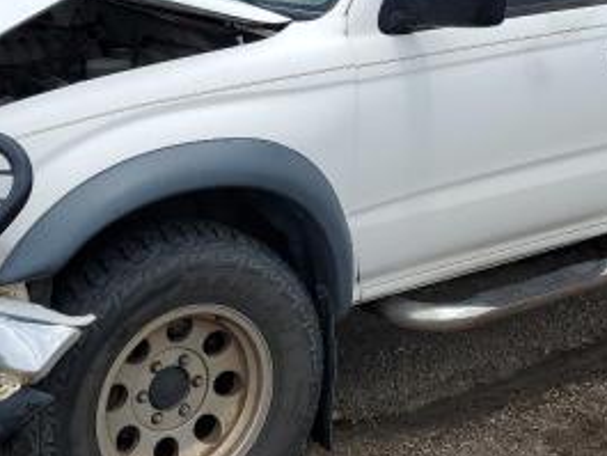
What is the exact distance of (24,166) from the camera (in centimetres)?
306

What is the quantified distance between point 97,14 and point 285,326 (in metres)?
1.18

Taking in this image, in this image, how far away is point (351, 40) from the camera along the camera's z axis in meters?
3.71

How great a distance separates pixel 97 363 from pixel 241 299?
43 centimetres

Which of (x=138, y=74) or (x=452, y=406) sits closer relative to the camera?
(x=138, y=74)

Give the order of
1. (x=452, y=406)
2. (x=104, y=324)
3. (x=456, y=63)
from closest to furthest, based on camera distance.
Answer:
(x=104, y=324) → (x=456, y=63) → (x=452, y=406)

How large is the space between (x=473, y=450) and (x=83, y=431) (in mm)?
1420

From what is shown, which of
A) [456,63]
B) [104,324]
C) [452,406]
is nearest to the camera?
[104,324]

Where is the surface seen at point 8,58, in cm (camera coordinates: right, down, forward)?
(-87, -50, 395)

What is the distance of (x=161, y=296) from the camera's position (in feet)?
11.0

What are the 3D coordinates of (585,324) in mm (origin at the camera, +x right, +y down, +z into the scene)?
(1135, 388, 5330)

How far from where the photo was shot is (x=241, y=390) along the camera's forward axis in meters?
3.69

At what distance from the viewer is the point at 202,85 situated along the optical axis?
345 centimetres

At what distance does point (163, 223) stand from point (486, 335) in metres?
2.08

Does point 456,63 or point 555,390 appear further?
point 555,390

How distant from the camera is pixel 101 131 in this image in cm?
330

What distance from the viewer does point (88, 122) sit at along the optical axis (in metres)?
3.29

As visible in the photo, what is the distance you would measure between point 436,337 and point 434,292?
1.29 feet

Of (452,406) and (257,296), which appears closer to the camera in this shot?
(257,296)

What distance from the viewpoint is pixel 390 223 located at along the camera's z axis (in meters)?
3.86

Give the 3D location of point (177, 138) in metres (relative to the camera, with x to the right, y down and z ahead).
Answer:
(-0.32, -0.23, 3.37)

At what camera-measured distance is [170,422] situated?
3.58 metres

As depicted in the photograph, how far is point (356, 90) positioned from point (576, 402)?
1.54m
